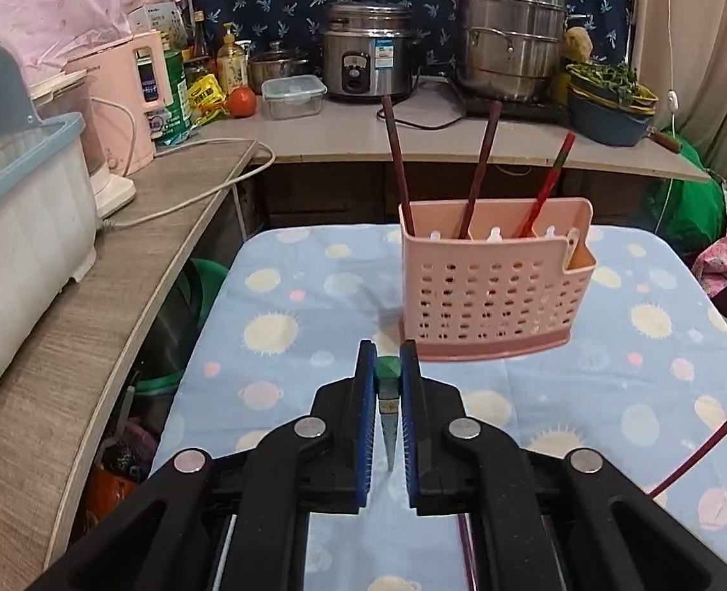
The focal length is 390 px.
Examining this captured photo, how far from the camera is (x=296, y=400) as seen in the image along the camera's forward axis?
0.363 m

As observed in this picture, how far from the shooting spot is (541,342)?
0.382 m

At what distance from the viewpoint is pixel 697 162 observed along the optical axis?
0.832 m

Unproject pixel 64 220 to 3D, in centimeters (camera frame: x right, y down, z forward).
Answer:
(-32.2, -6.8, 32.7)

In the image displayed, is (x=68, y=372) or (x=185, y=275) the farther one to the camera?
(x=185, y=275)

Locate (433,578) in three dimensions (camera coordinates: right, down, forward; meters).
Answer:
(0.047, 0.214, 0.236)

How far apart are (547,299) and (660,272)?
0.956 feet

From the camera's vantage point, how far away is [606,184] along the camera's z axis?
0.816 meters

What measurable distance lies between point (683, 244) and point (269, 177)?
116.8cm

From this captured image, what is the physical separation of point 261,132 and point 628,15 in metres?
1.174

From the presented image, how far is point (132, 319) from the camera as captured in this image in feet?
1.155

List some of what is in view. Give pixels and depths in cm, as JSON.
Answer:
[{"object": "green chopstick", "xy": [388, 378], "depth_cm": 11.3}, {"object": "blue planet-print tablecloth", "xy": [285, 320], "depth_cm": 44.1}, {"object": "pink utensil holder", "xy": [493, 291], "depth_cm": 33.1}]

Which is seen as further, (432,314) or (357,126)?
(357,126)

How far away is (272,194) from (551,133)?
0.674 meters

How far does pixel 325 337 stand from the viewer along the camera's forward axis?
420 mm

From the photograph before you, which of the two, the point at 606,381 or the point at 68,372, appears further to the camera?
the point at 606,381

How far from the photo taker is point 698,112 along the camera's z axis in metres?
0.910

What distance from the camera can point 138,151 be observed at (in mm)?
604
